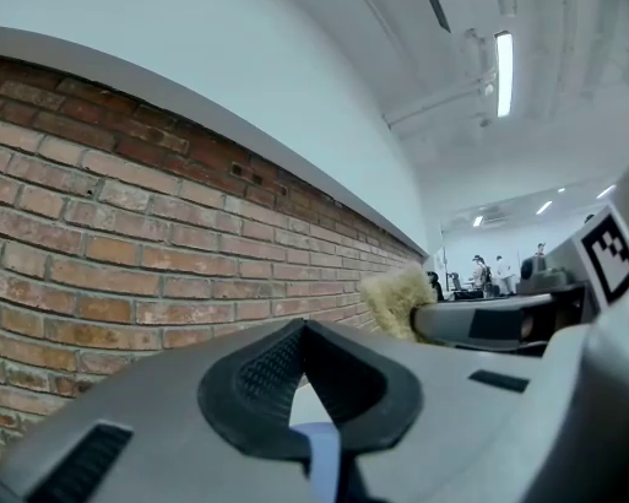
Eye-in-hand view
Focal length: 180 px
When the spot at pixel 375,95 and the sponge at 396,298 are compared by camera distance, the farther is the spot at pixel 375,95.
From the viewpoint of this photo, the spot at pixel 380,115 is 68.1 inches away.
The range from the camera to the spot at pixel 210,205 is 17.3 inches.
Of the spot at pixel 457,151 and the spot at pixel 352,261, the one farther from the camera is the spot at pixel 457,151.
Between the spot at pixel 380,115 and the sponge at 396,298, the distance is 92.1 inches.
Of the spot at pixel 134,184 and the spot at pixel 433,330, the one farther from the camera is the spot at pixel 134,184.
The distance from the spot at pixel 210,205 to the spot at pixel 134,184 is 7.7 inches.
